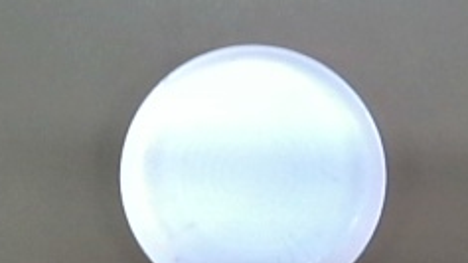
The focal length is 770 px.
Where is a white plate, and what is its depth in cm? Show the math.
Pixel: (251, 155)
Endpoints: (121, 176), (384, 176)
Size in the image = 384 - 121 = 263 px
Physical size ≈ 18.4 cm
Depth = focal length * physical size / size in the image = 770 * 18.4 / 263 = 53.9 cm
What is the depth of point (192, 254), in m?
0.556
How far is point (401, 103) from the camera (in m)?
0.541
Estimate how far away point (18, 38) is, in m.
0.530
